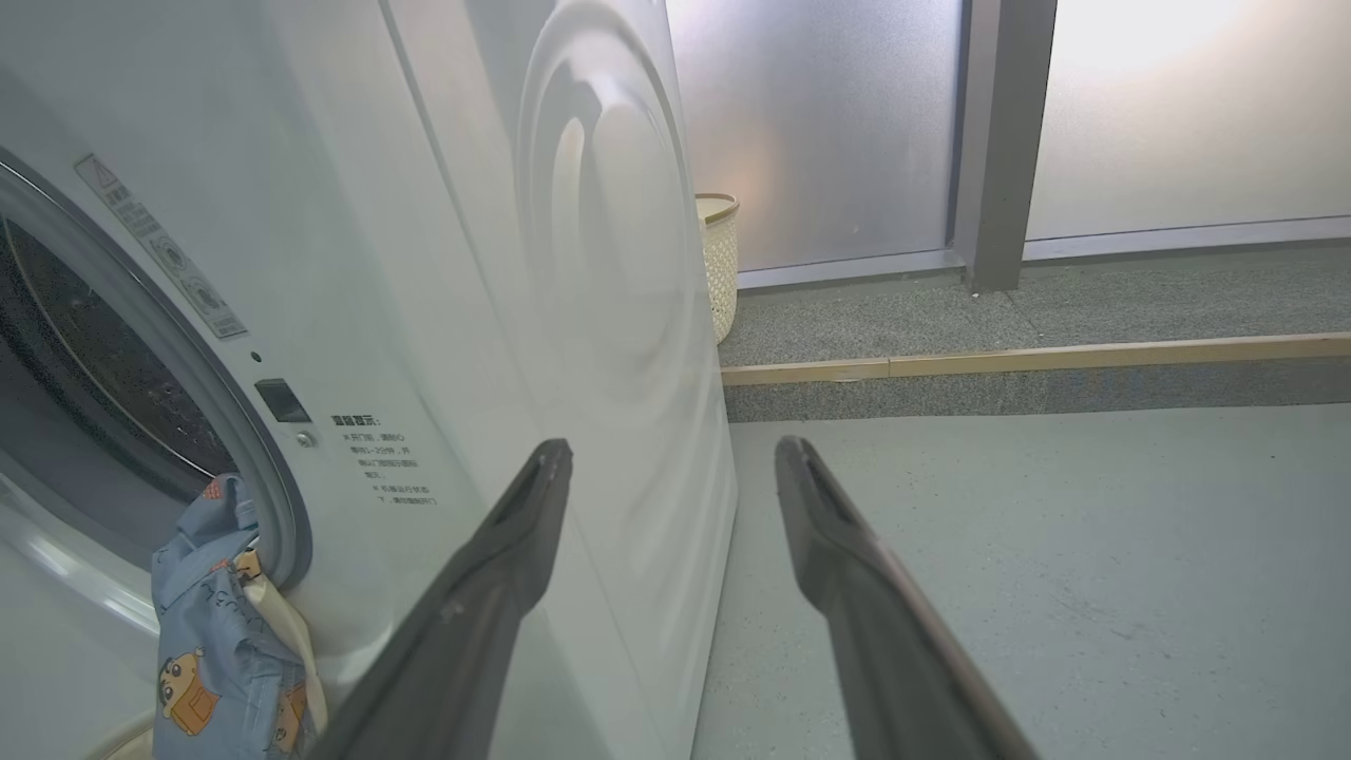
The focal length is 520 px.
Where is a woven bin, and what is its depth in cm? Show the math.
Position in the image: (715, 204)
Endpoints: (716, 193), (728, 333)
Apparent size = sqrt((728 - 716)^2 + (333 - 193)^2) = 141 px
True size ≈ 26.8 cm
Distance = focal length * true size / apparent size = 520 * 26.8 / 141 = 98.8 cm
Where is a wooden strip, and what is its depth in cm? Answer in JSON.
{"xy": [847, 371], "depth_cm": 91.7}
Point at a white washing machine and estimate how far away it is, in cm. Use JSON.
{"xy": [354, 267], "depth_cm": 18.0}
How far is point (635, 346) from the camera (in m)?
0.40
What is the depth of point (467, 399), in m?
0.22
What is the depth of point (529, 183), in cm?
26.2
